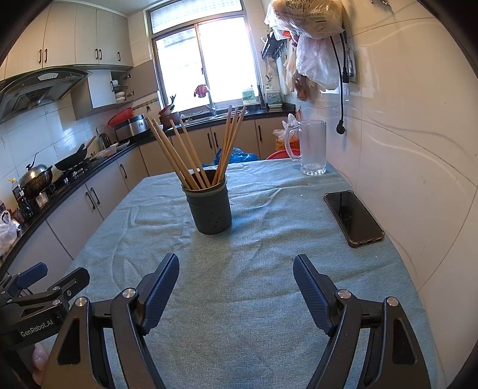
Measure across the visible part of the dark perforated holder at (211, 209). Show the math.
Physical size ≈ 7.4 cm
Edge pixels: (190, 211), (229, 203)
Size in the image = √((229 − 190)² + (211 − 203)²) = 40 px
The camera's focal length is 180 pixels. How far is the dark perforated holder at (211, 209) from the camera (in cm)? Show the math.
Depth = focal length × physical size ÷ size in the image = 180 × 7.4 ÷ 40 = 33.3 cm
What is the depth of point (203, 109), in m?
1.851
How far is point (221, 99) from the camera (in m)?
1.783
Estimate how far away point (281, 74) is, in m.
1.269
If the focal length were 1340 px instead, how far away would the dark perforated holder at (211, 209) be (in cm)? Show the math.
Depth = focal length × physical size ÷ size in the image = 1340 × 7.4 ÷ 40 = 247.9 cm
